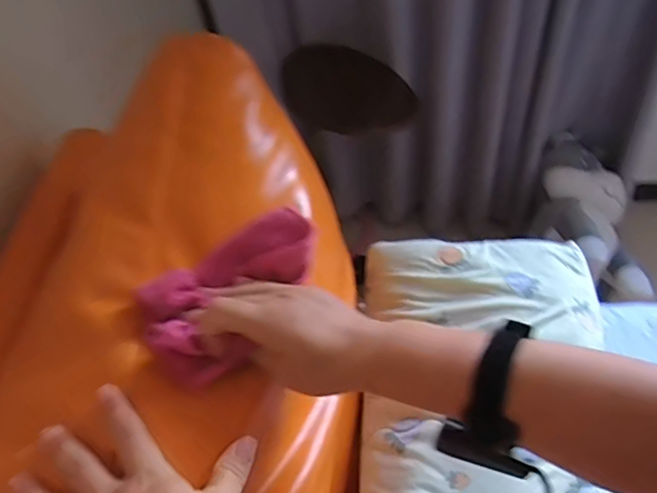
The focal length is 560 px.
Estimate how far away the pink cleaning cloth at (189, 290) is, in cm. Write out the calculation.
Edge pixels: (144, 340), (313, 242)
True size ≈ 14.9 cm
Apparent size = √((313 − 144)² + (340 − 242)²) = 195 px
Depth = focal length × true size ÷ apparent size = 560 × 14.9 ÷ 195 = 42.8 cm
